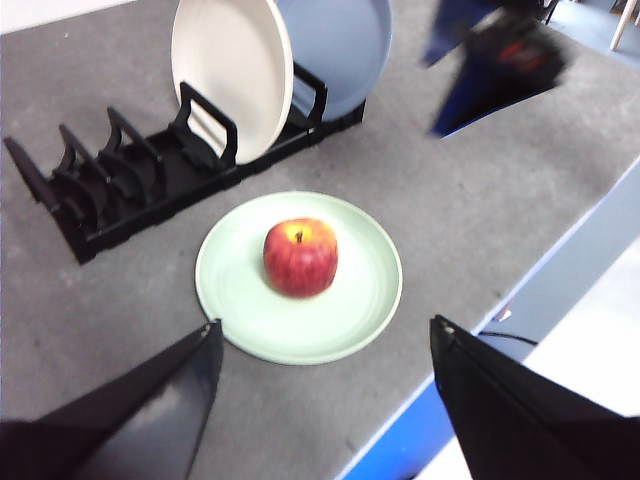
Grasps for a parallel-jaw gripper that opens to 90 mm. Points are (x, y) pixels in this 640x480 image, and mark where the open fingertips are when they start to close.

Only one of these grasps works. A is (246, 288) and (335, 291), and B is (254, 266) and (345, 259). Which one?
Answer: B

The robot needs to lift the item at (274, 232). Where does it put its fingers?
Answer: [[252, 256], [347, 263]]

